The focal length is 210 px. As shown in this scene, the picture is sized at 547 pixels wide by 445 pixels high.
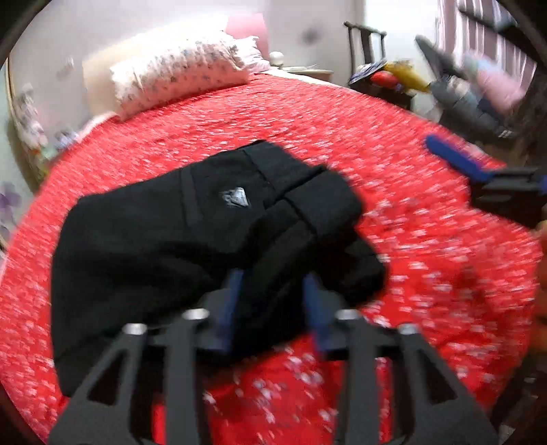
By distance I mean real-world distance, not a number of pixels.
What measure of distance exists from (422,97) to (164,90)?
2.02 metres

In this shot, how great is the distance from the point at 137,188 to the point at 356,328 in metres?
0.23

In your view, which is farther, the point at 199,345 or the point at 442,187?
the point at 442,187

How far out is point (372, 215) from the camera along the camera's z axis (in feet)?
0.70

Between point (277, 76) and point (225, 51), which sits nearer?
point (225, 51)

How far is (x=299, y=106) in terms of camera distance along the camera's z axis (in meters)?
0.54

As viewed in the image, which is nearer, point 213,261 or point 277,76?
point 213,261

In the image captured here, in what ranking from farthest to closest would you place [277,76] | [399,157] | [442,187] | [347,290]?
[277,76] → [399,157] → [442,187] → [347,290]

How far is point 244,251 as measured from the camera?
0.454ft

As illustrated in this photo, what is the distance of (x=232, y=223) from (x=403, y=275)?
0.490ft

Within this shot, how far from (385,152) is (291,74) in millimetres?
1101

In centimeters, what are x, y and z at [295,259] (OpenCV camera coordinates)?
(1.4, 2.2, 12.8)

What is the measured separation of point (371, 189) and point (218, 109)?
1.836 feet

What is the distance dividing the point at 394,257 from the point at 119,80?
1243 mm

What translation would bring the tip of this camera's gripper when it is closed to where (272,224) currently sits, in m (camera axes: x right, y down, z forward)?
(0.000, -0.035, 0.017)

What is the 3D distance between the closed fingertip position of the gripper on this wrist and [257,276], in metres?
0.01

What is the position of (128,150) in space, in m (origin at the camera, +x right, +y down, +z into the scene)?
(-0.405, -0.208, 0.464)

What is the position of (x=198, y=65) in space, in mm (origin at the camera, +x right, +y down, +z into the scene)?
(-343, -730, 726)

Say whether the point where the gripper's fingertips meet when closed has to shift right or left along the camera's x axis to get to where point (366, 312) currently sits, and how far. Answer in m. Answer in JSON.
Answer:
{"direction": "right", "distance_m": 0.070}

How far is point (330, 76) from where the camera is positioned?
1.43m

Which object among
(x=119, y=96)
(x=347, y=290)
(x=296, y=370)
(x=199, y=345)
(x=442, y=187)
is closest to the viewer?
(x=199, y=345)

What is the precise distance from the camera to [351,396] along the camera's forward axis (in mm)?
39

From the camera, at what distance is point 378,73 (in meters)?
1.07

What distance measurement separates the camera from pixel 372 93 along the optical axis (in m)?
1.19

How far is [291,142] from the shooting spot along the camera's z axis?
1.200 ft

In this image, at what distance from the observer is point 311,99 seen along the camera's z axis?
613 mm

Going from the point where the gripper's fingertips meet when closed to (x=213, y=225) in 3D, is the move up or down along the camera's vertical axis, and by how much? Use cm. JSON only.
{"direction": "up", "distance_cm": 3.4}
